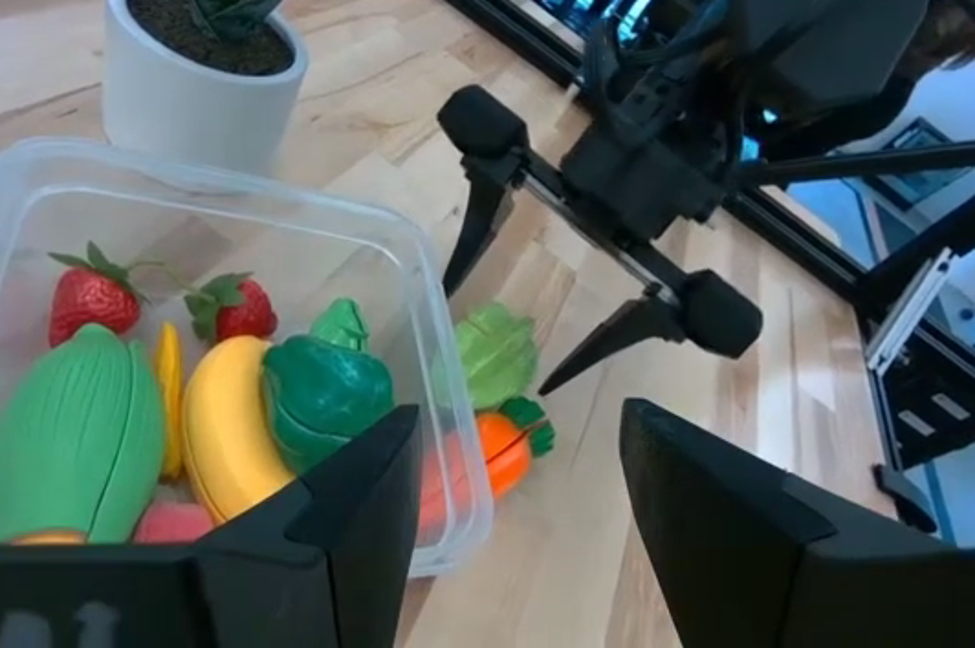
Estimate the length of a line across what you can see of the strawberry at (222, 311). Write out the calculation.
Physical size: about 3.4 cm
Endpoints: (192, 320), (268, 298)
Apparent size = sqrt((268 - 192)^2 + (320 - 298)^2) = 79 px
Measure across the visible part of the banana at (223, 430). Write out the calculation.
Physical size: about 3.0 cm
Endpoints: (183, 438), (264, 422)
Apparent size = sqrt((264 - 183)^2 + (438 - 422)^2) = 83 px
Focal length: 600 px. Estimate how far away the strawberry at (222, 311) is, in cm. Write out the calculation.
Depth = focal length * physical size / apparent size = 600 * 3.4 / 79 = 25.8 cm
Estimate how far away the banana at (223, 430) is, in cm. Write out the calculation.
Depth = focal length * physical size / apparent size = 600 * 3.0 / 83 = 21.7 cm
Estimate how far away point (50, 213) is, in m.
0.219
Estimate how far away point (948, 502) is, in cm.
221.7
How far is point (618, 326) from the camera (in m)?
0.295
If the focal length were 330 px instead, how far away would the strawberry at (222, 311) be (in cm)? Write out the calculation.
Depth = focal length * physical size / apparent size = 330 * 3.4 / 79 = 14.2 cm
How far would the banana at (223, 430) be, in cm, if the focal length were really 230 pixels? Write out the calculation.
Depth = focal length * physical size / apparent size = 230 * 3.0 / 83 = 8.3 cm
